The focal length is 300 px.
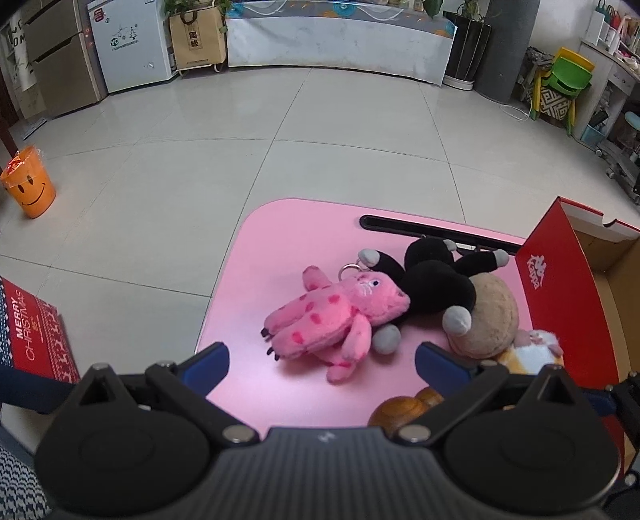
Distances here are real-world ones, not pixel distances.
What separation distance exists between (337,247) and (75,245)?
2.788 feet

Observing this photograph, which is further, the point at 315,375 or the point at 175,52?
the point at 175,52

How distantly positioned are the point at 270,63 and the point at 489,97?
4.404 feet

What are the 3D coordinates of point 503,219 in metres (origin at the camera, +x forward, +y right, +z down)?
(0.806, 0.553, -0.177)

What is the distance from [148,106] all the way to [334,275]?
1.527 m

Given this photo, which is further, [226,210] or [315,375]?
[226,210]

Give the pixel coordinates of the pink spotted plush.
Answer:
(332, 316)

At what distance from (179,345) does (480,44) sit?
6.433 feet

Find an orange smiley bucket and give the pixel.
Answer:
(28, 188)

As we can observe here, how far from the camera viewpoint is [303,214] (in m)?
0.385

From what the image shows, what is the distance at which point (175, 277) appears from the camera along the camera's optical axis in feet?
2.077

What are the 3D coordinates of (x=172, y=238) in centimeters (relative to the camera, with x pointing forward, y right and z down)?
(69.3, -40.4, -9.7)

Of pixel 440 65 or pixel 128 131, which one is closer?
pixel 128 131

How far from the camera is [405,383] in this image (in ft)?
0.891

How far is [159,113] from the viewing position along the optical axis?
43.00 inches

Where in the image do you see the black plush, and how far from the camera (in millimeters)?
(436, 280), 265 millimeters

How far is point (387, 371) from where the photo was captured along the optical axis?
0.278 meters

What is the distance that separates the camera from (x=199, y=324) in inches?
22.65

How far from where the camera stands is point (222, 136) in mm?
955

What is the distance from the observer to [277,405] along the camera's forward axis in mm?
255
